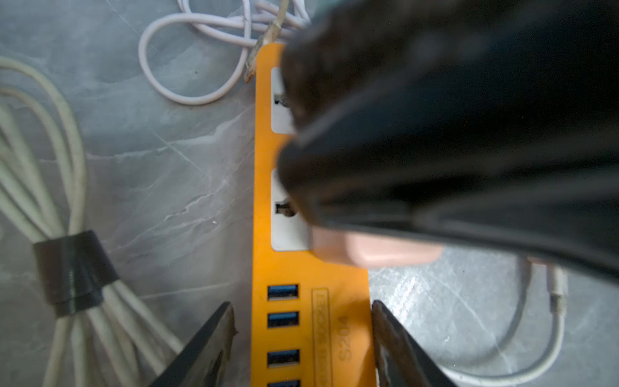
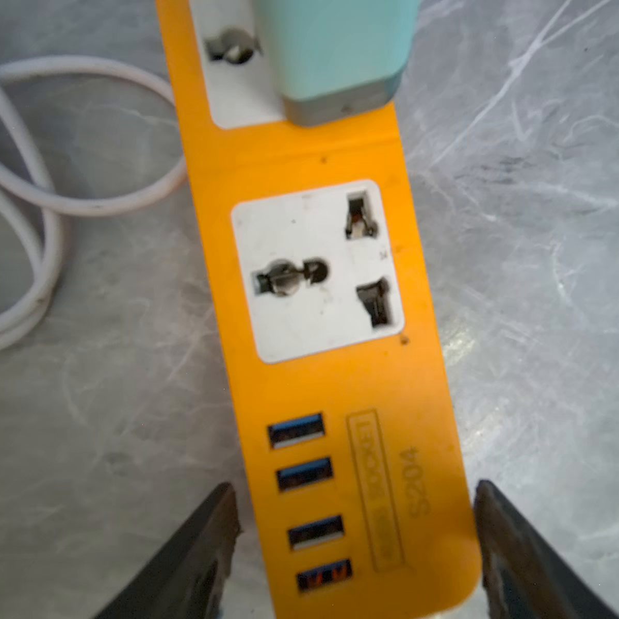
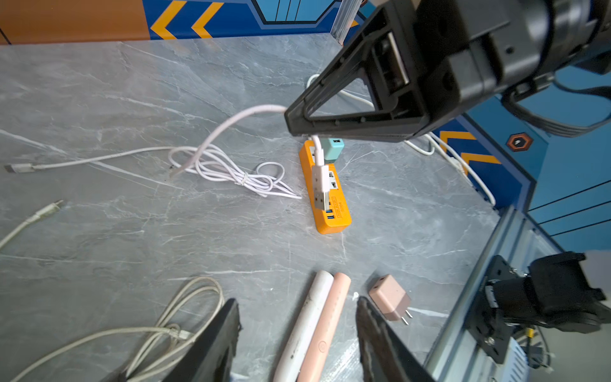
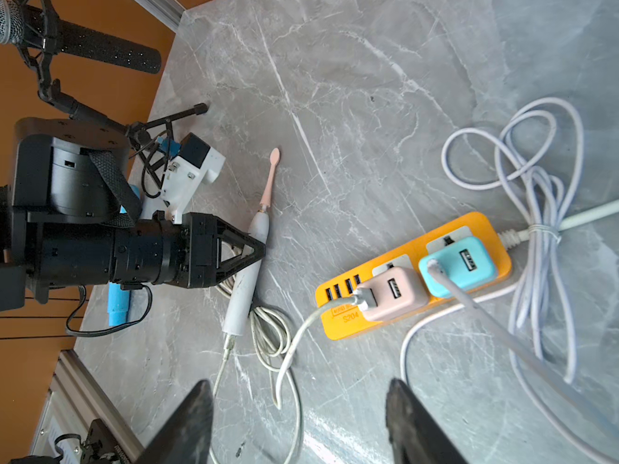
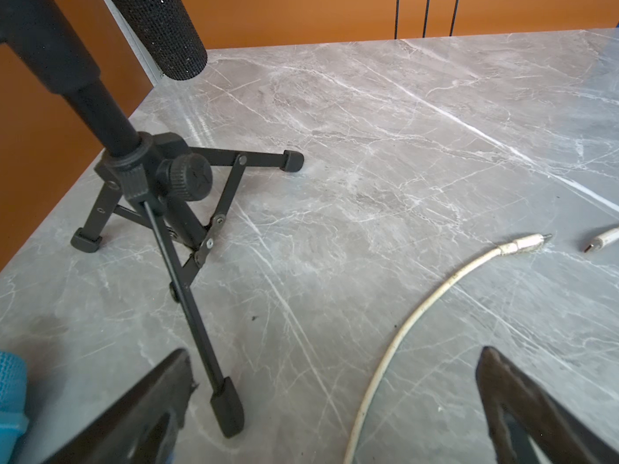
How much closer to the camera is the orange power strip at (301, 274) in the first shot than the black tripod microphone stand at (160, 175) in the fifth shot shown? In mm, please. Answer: 44mm
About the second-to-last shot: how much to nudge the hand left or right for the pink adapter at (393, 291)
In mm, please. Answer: 64mm to the right
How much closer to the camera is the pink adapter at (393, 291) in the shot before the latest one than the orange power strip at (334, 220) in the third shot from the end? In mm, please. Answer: 109mm
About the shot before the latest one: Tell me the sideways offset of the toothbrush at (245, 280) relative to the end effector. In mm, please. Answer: 67mm to the left
